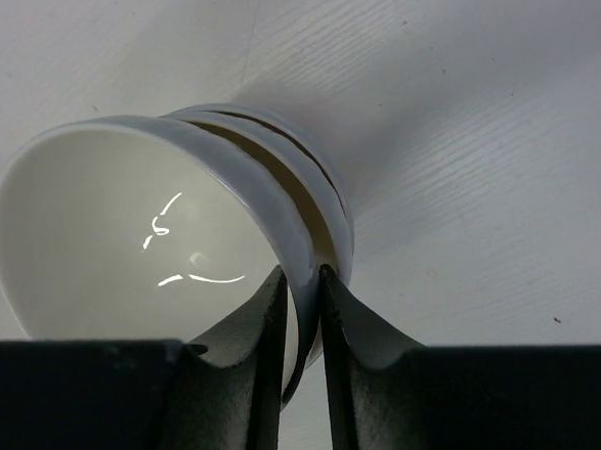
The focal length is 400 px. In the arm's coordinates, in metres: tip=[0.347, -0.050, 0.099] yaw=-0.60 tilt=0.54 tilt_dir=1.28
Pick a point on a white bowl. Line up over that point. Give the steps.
White bowl: pixel (137, 227)
Spot straight below the gripper: (304, 266)
Error right in the image ≈ -0.082 m
Error up in the image ≈ 0.001 m
Image right, in the arm's axes = (cos(yaw), sin(yaw)) = (cos(-0.60), sin(-0.60)) = (0.825, -0.565)
Image up, in the arm's axes = (-sin(yaw), cos(yaw)) = (0.565, 0.825)
Move = error right * image right + error up * image up = -0.082 * (0.825, -0.565) + 0.001 * (0.565, 0.825) = (-0.067, 0.047) m
New position = tip + move = (0.347, -0.050) + (-0.067, 0.047) = (0.280, -0.003) m
Distance to move = sqrt((-0.067)^2 + 0.047^2) = 0.082 m
Lined up before the move (within 0.02 m)? 0.082 >= 0.02, so no
